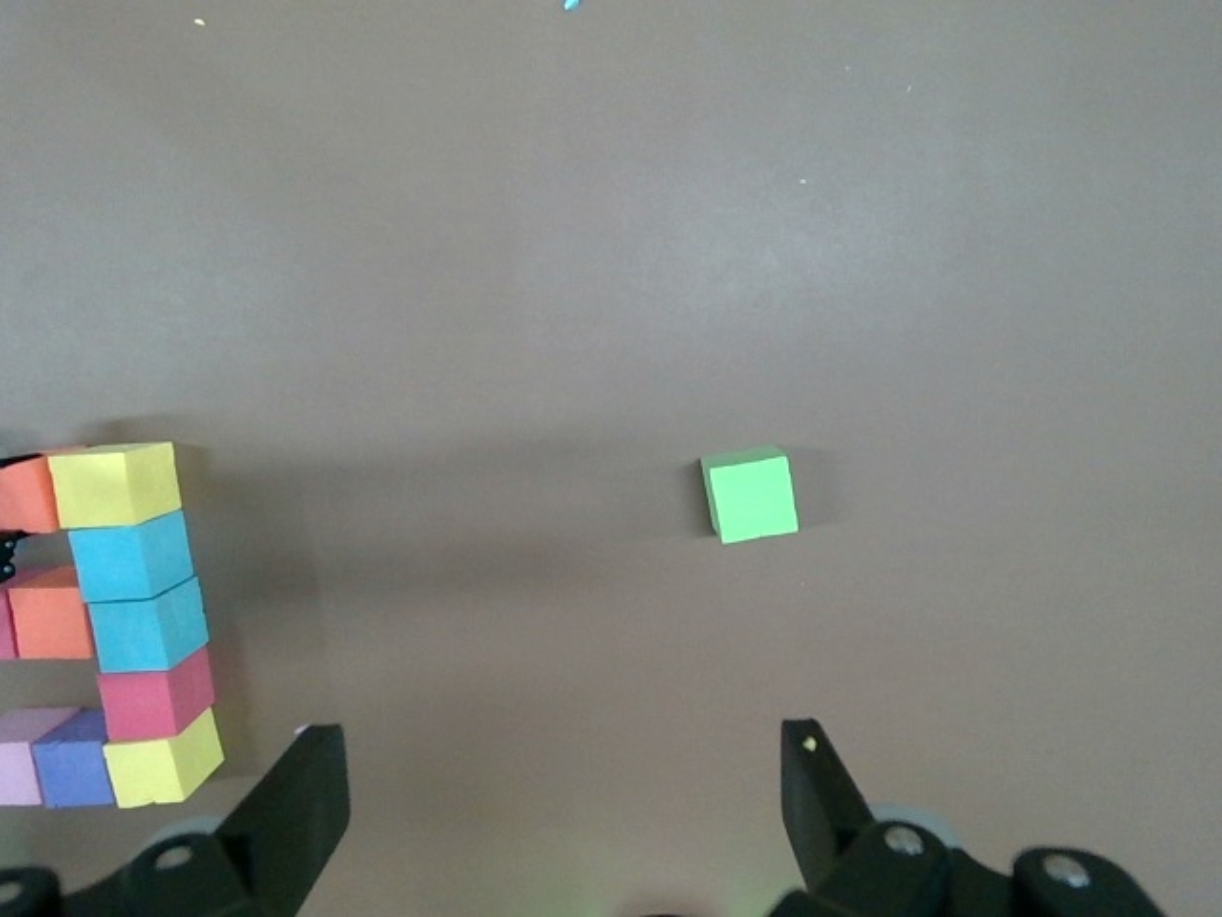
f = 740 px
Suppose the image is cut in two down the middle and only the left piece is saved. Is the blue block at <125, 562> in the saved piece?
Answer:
Yes
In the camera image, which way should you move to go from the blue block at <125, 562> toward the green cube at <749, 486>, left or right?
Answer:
Right
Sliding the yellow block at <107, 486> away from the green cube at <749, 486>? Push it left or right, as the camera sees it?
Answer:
Left
